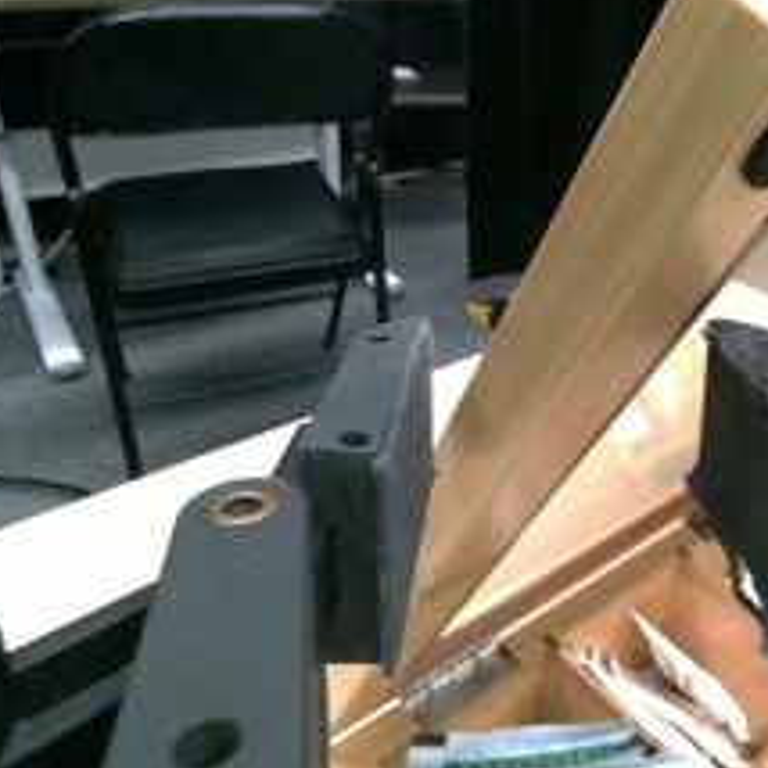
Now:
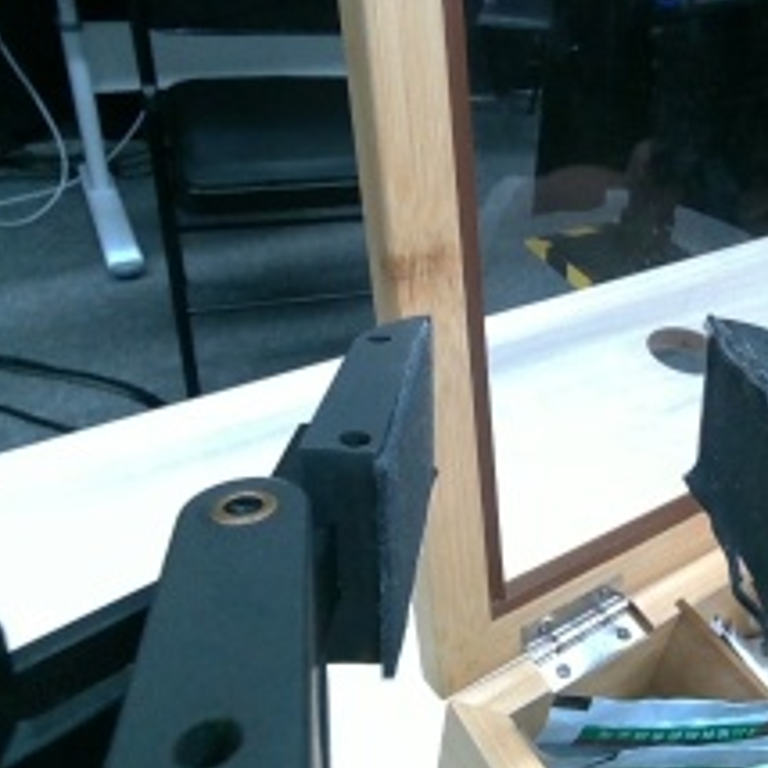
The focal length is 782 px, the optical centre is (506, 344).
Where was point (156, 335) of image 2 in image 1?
[99, 434]
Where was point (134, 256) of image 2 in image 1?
[74, 356]
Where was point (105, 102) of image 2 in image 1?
[37, 207]
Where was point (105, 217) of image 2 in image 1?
[43, 319]
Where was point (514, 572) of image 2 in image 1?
hidden
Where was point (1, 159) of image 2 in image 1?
out of view
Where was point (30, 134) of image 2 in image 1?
out of view
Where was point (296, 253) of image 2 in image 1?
[239, 338]
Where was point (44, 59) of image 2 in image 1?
out of view
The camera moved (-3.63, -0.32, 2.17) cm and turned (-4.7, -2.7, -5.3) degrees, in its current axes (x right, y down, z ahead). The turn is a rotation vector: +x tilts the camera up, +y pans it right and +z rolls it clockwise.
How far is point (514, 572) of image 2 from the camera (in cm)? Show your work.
In image 1: hidden, so can't triangulate
Depth: about 22.3 cm
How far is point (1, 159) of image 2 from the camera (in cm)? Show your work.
In image 1: out of view, so can't triangulate
Depth: about 188.4 cm
